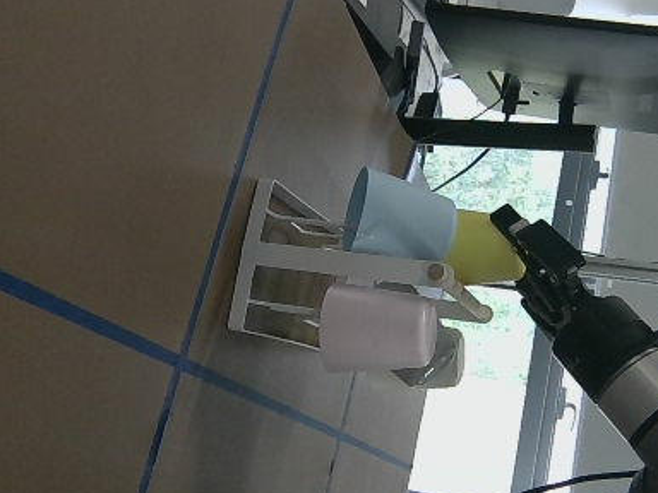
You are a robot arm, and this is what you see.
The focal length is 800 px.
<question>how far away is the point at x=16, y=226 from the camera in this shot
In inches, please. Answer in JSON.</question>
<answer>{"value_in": 17.1}</answer>
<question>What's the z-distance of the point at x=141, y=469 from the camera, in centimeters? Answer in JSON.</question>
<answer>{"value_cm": 57.0}</answer>
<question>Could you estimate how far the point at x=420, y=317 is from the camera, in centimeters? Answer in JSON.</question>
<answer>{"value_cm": 62.3}</answer>
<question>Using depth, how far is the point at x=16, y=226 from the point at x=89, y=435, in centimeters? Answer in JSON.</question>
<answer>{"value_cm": 15.1}</answer>
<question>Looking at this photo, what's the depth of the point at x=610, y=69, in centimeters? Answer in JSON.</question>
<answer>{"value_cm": 99.9}</answer>
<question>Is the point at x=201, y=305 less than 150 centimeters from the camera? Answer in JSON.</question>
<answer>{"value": true}</answer>
